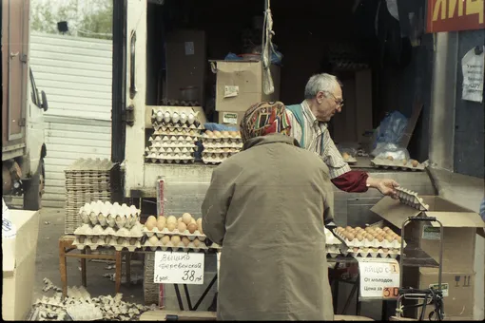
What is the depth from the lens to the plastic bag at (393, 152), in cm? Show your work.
Edge pixels: (371, 152), (409, 156)
True size parallel to the image plane ~ 35.1 cm
Size in pixels = sqrt((409 - 371)**2 + (156 - 152)**2) = 38 px
Focal length ~ 790 px
Depth = focal length * true size / size in pixels = 790 * 35.1 / 38 = 729.7 cm
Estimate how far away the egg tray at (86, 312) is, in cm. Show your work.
Edge pixels: (66, 311), (101, 311)
True size parallel to the image plane ~ 25.7 cm
Size in pixels = 101 - 66 = 35 px
Depth = focal length * true size / size in pixels = 790 * 25.7 / 35 = 580.1 cm
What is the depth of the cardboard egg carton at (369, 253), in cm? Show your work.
Edge pixels: (347, 252), (399, 252)
True size parallel to the image plane ~ 35.3 cm
Size in pixels = 399 - 347 = 52 px
Depth = focal length * true size / size in pixels = 790 * 35.3 / 52 = 536.3 cm
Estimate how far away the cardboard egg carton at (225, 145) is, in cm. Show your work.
Edge pixels: (203, 146), (242, 146)
True size parallel to the image plane ~ 32.9 cm
Size in pixels = 242 - 203 = 39 px
Depth = focal length * true size / size in pixels = 790 * 32.9 / 39 = 666.4 cm
